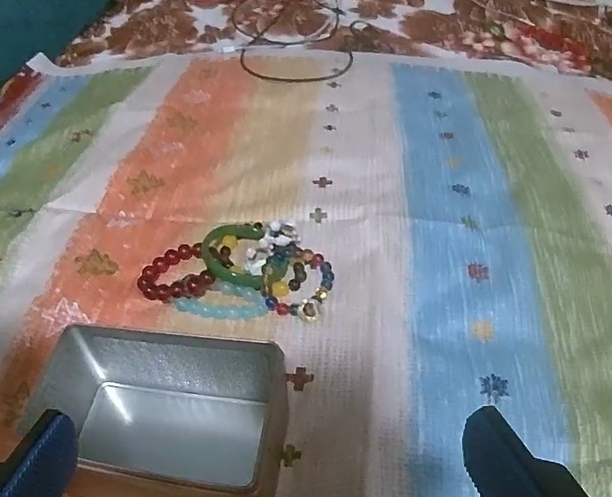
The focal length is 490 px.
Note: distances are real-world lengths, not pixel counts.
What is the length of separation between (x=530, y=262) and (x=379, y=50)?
0.517 meters

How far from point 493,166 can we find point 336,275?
0.249 m

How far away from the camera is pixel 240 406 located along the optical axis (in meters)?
0.305

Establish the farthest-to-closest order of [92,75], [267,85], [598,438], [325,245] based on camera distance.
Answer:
[92,75] > [267,85] > [325,245] > [598,438]

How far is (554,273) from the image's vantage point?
1.300ft

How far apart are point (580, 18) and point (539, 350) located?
86.0cm

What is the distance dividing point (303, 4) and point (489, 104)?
47.1 centimetres

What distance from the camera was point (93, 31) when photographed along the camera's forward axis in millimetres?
899

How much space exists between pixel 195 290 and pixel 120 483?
194 millimetres

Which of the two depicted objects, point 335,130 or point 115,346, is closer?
point 115,346

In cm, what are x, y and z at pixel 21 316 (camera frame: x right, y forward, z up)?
(-24.1, 36.1, -5.5)

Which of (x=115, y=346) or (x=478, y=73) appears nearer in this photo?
(x=115, y=346)

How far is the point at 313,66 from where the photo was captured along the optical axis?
0.720 metres

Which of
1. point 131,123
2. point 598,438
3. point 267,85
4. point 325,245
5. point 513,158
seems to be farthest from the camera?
point 267,85

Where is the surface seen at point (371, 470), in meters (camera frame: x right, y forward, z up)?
(0.042, 0.274, -0.134)

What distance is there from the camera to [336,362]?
33.8cm

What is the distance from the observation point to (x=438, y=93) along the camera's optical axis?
0.656m

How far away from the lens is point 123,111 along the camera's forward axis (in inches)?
25.09

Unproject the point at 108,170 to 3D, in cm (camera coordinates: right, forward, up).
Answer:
(-22.7, 52.6, 9.3)

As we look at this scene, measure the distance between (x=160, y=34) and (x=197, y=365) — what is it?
30.96 inches

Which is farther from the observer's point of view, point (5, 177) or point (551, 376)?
point (5, 177)

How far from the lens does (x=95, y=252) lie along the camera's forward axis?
42.3cm

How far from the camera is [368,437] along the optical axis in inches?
11.49
